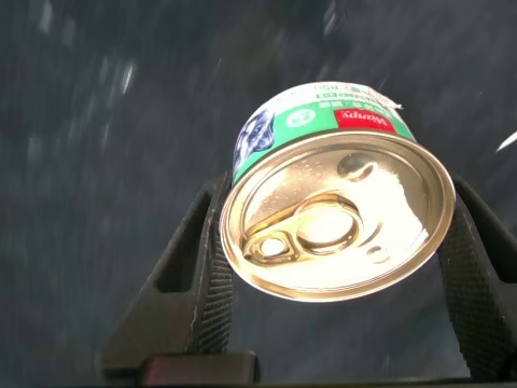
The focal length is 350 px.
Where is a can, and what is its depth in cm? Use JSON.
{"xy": [336, 213], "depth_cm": 9.9}
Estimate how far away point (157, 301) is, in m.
0.080
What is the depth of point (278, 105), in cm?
10.1
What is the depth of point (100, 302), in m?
0.190
